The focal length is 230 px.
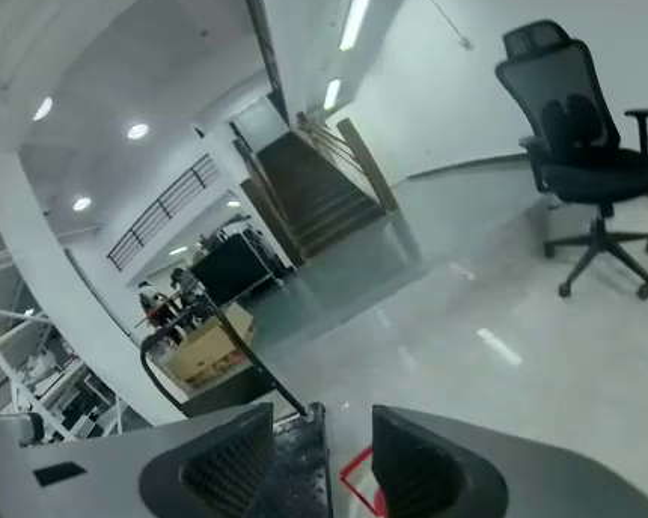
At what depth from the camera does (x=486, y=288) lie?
1.12 meters

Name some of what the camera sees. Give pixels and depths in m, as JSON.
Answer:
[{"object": "red handle", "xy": [360, 476], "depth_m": 0.612}]

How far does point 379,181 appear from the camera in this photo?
9.259 feet

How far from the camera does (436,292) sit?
3.739ft

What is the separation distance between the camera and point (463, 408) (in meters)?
0.66

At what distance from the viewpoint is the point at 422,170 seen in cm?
400.6

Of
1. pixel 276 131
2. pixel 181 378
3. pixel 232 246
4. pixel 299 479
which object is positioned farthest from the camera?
pixel 276 131

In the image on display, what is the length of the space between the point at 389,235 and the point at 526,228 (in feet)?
3.79

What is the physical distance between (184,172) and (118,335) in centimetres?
684.8

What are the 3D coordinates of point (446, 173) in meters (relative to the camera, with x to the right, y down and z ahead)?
(1.820, -1.320, 3.172)

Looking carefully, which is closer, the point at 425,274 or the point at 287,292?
the point at 425,274

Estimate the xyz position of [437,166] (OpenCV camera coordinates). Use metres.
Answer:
(1.849, -1.566, 3.499)

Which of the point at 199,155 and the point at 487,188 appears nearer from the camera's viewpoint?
the point at 487,188

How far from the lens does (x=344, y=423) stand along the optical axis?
874 mm

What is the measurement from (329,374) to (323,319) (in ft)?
1.06

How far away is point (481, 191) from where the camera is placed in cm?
180.1

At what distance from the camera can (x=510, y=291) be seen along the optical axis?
101.7 centimetres

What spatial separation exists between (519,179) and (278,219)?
2567 millimetres
